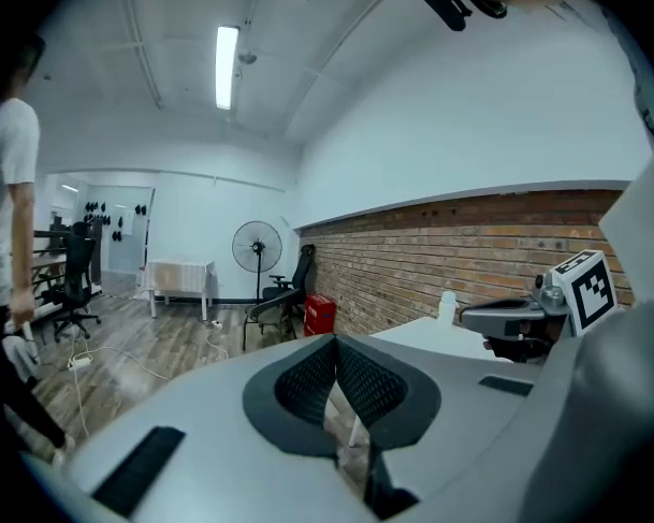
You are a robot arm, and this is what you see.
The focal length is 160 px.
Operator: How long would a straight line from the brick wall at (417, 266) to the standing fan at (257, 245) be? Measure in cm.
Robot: ~212.8 centimeters
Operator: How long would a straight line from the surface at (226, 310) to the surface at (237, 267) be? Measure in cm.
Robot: ~70.1 centimeters
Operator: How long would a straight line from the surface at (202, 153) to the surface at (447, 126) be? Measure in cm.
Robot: ~323.2 centimeters
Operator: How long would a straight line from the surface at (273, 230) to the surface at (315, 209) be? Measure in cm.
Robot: ~88.9 centimeters
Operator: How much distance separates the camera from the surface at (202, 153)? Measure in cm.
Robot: I'd estimate 198.6 centimeters.
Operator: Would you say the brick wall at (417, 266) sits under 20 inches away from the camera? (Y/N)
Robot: N
